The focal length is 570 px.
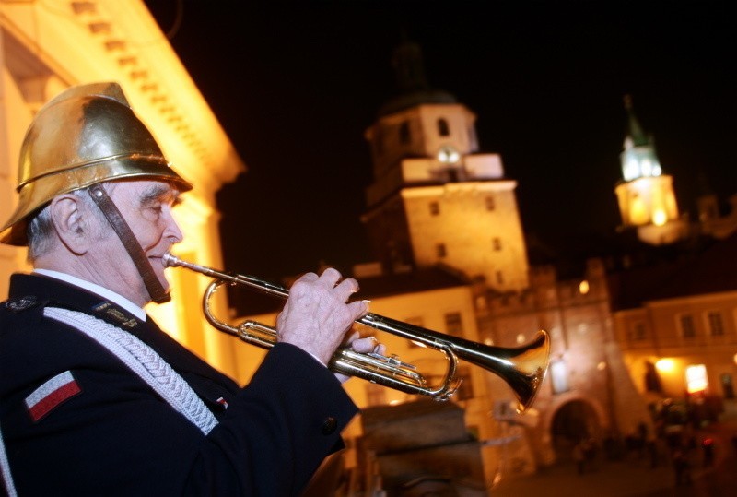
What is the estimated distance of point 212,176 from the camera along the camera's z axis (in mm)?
13719

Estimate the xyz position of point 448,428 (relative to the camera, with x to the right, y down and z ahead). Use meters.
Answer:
(0.61, 1.38, 4.38)

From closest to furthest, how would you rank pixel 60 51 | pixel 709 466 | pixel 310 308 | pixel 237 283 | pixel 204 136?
pixel 310 308
pixel 237 283
pixel 60 51
pixel 204 136
pixel 709 466

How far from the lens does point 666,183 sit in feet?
212

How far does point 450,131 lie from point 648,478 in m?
23.8

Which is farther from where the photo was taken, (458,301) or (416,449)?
(458,301)

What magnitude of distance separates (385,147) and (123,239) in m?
37.0

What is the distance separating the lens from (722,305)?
26.3 m

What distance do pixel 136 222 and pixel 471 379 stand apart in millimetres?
25432

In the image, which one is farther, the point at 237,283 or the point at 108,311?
the point at 237,283

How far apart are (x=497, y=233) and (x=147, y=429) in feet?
115

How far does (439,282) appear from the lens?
2859 cm

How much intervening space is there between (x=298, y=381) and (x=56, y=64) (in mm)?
6524

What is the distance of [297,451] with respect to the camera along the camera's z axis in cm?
143

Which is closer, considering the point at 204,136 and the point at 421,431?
the point at 421,431

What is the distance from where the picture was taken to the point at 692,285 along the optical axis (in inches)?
1151

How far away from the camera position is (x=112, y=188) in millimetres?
1798

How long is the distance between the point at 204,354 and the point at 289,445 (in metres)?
11.1

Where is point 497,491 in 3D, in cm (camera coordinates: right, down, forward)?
(411, 775, 1819)

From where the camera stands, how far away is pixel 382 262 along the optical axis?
120ft

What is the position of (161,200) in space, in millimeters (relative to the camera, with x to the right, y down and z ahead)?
(-708, -164, 1946)

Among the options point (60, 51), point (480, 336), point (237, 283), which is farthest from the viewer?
point (480, 336)

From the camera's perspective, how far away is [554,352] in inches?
1140
